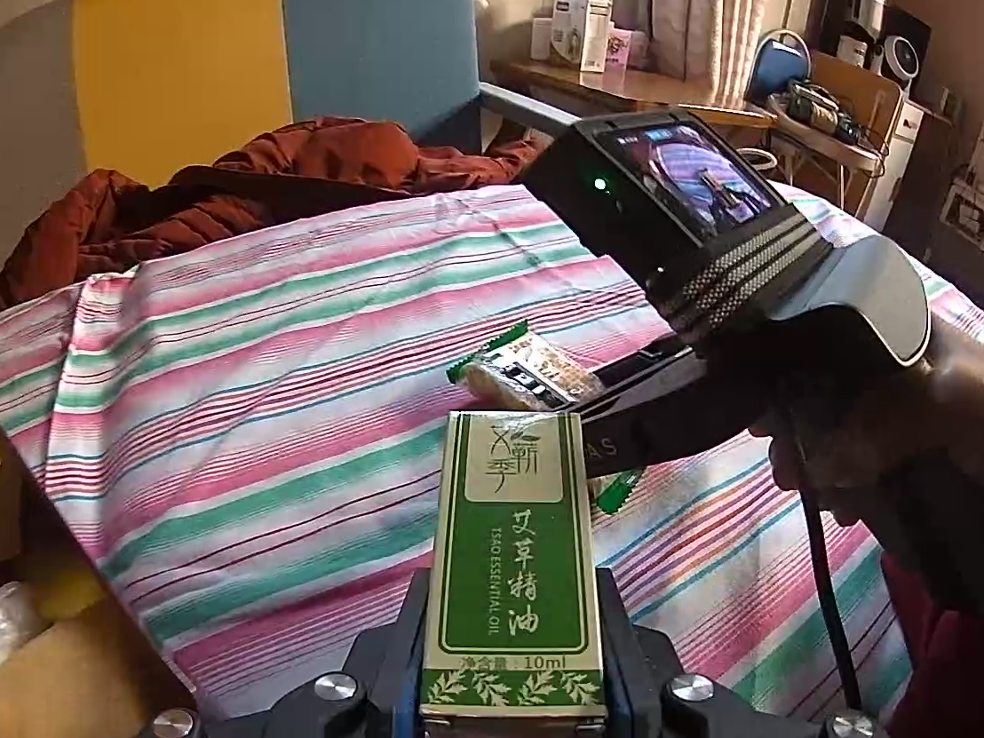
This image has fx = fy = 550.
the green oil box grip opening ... 1.2 inches.
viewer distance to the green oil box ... 4.1 inches.
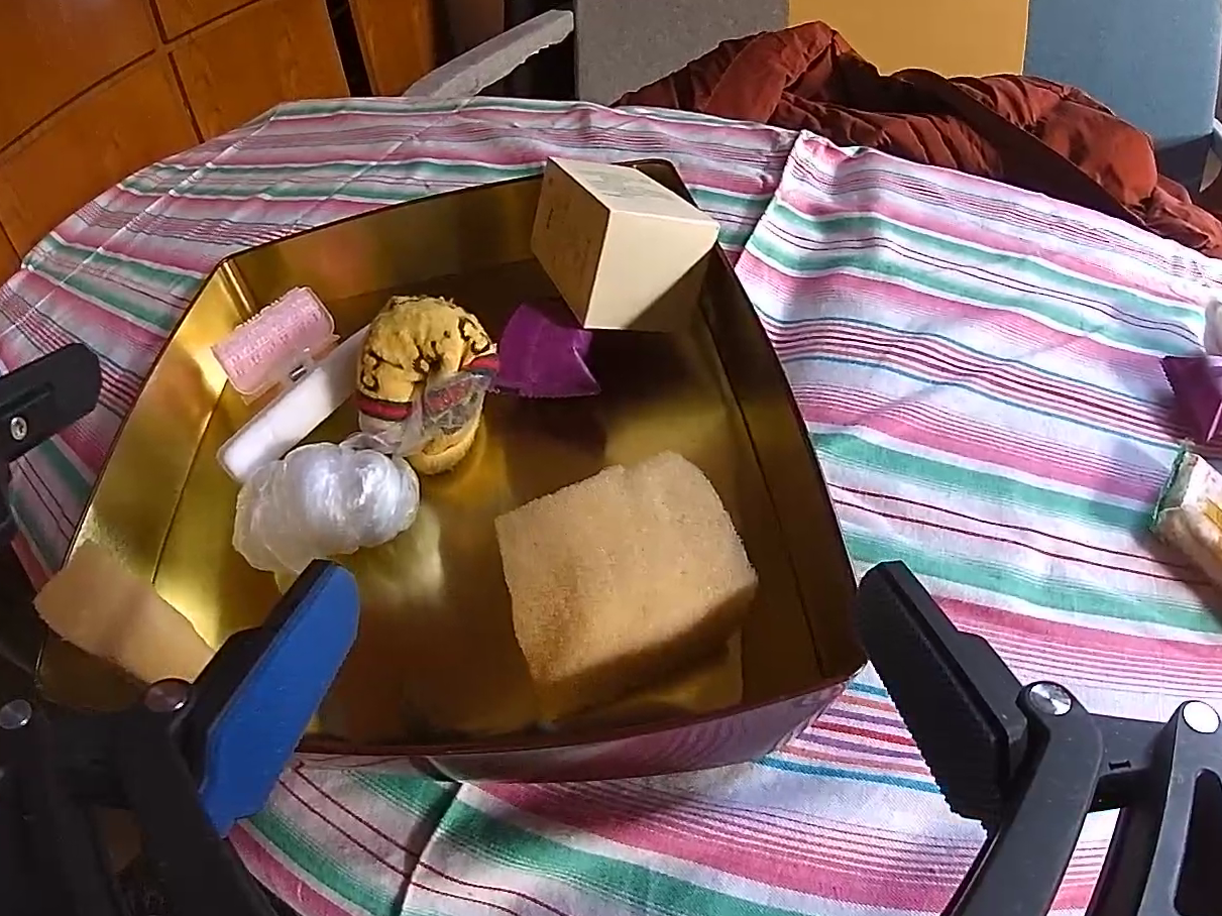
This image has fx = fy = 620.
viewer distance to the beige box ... 9.4 inches.
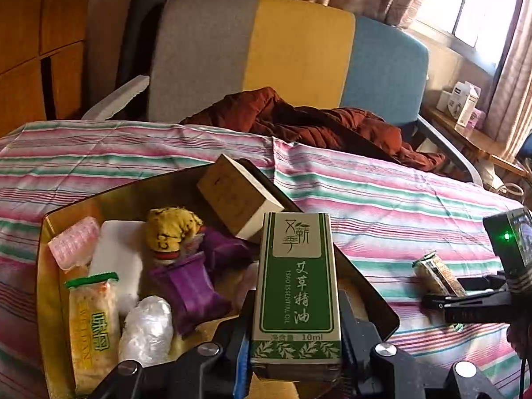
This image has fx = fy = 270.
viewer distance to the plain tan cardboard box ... 10.9 inches.
